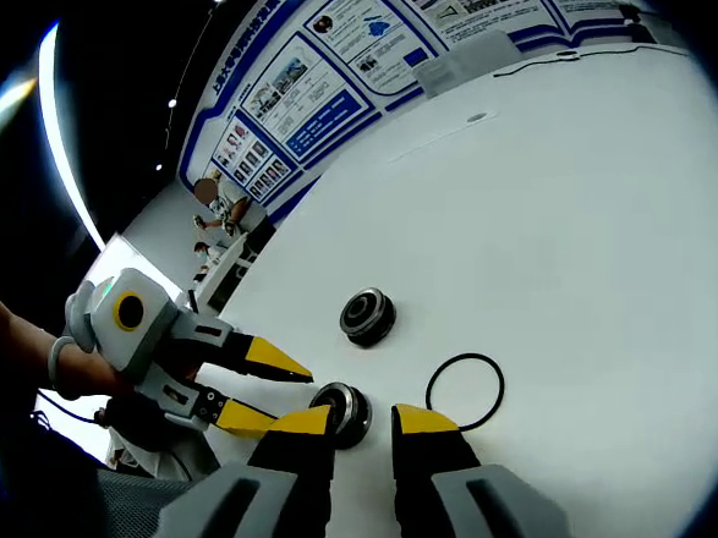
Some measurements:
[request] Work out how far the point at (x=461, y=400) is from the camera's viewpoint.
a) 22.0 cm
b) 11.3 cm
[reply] b)
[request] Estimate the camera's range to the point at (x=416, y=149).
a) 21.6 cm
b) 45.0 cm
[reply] b)
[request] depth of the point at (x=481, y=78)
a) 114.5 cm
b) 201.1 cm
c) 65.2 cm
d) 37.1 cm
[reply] c)
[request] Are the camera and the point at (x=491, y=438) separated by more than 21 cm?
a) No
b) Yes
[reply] a)
